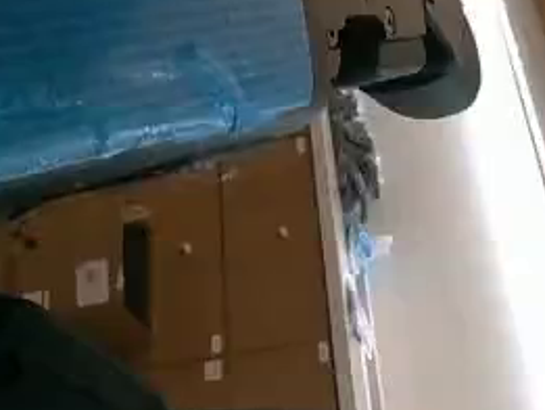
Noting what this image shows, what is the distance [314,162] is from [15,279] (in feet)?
2.68

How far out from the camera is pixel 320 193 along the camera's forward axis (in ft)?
7.08

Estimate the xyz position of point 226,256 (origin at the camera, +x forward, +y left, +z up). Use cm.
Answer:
(208.0, 11.3, -13.1)

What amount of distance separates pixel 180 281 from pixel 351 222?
580mm

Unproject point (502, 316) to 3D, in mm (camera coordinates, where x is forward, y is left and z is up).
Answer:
(2225, -640, -309)

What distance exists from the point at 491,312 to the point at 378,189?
1.757ft

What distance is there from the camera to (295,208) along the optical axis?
7.010 feet

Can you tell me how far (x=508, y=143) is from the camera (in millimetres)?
2534

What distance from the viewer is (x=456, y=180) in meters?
2.50

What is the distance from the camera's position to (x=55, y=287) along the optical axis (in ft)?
6.05

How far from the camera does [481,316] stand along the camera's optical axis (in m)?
2.24

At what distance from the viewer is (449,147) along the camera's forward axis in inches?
101.26

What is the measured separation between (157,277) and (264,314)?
0.982 ft

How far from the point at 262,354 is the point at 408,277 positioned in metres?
0.63

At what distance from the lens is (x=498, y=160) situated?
2509mm

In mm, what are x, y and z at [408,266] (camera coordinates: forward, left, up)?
(2365, -396, -180)

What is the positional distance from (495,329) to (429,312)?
0.630ft

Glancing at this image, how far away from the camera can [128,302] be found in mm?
1874
